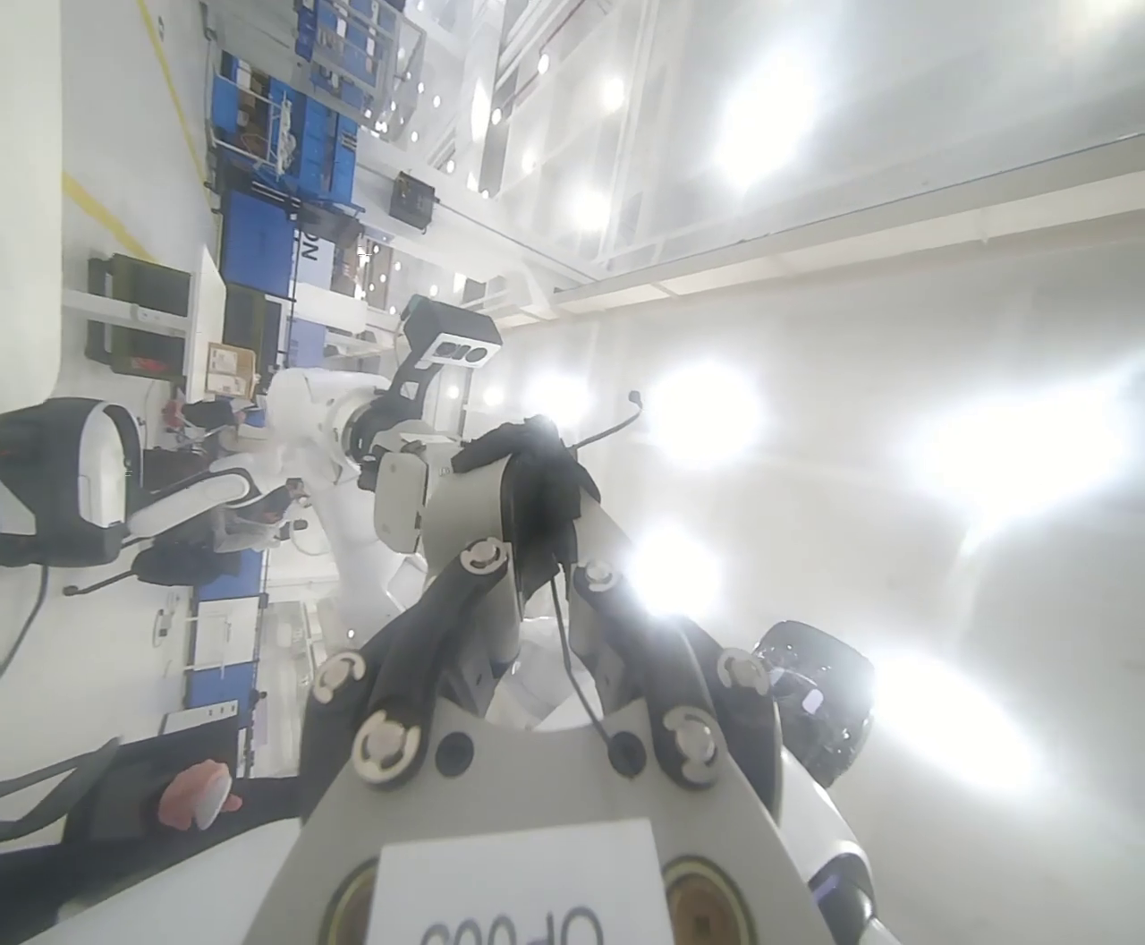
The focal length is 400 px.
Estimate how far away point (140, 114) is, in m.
2.569
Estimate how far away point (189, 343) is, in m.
1.474
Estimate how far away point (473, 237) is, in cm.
579.8
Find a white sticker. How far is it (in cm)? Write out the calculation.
Location: (590, 884)
Opposite edges: (376, 882), (662, 882)
Size in the image = 662 - 376 = 286 px
Real size ≈ 3.5 cm
Distance from the camera = focal length * real size / size in the image = 400 * 3.5 / 286 = 4.9 cm
